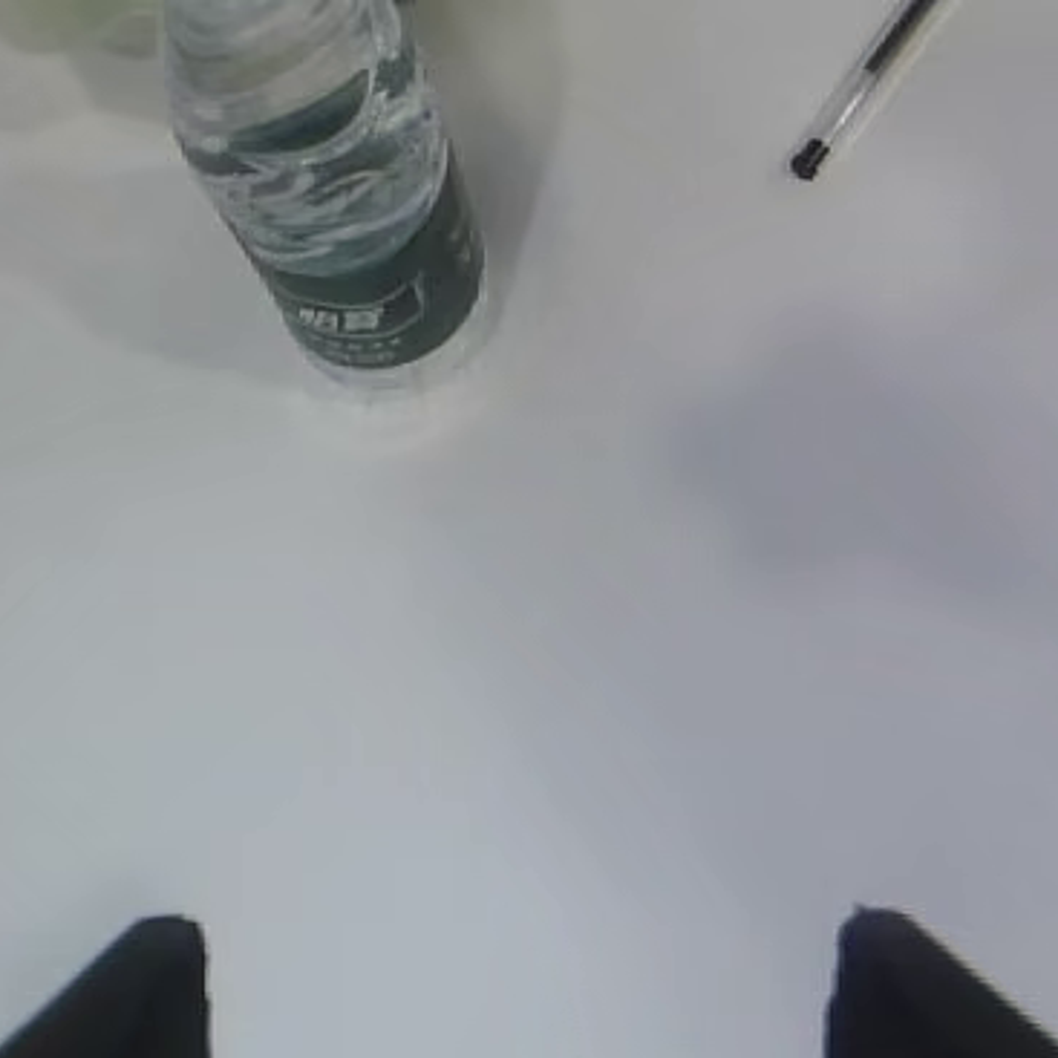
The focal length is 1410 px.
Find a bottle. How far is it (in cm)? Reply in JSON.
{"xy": [309, 131], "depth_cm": 29.7}
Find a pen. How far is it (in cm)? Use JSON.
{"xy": [848, 102], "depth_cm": 42.1}
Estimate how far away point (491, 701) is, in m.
0.394
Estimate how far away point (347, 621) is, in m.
0.406
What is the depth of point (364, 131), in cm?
30.4
